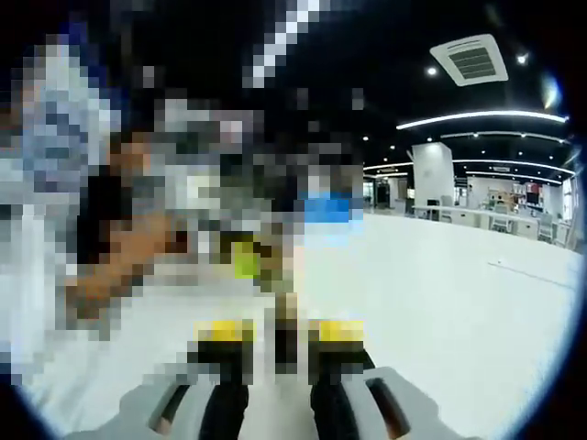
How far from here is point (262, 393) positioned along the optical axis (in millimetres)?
93

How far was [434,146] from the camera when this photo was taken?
4.20 metres

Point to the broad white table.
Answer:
(459, 292)

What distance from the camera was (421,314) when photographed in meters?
0.16

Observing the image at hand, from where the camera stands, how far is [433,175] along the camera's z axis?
14.594ft

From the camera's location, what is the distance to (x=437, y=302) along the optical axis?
0.567 feet
